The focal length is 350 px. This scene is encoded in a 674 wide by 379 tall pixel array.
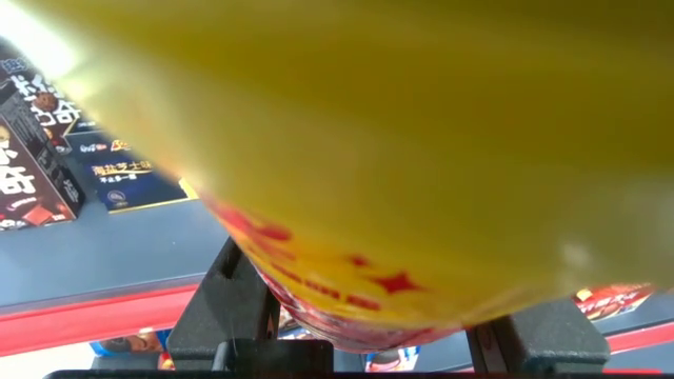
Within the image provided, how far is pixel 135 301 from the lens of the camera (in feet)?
1.036

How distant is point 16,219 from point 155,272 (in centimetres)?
17.7

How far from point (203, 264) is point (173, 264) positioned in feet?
0.099

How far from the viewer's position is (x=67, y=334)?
308mm

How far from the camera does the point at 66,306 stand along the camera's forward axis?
303 mm

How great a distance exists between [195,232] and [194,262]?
0.136 ft

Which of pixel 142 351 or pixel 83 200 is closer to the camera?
pixel 83 200

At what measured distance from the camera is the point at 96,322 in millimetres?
312

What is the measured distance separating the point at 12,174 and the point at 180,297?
0.206m

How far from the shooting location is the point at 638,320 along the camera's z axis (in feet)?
2.415

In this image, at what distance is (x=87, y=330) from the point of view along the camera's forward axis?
31.2cm

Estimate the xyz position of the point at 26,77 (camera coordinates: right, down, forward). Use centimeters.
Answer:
(-36.2, -13.3, 39.8)

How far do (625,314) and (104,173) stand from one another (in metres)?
0.987

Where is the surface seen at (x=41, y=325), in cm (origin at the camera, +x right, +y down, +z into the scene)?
(-26.1, 11.9, 30.0)

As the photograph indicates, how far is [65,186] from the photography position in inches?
14.58

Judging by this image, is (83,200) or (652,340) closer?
(83,200)

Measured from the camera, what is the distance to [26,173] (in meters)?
0.334

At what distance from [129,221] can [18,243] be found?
0.107 m

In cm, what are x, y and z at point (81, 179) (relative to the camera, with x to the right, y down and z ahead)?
(-30.2, -1.4, 40.2)

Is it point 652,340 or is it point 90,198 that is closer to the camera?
point 90,198

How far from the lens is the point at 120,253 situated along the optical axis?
34.8 centimetres
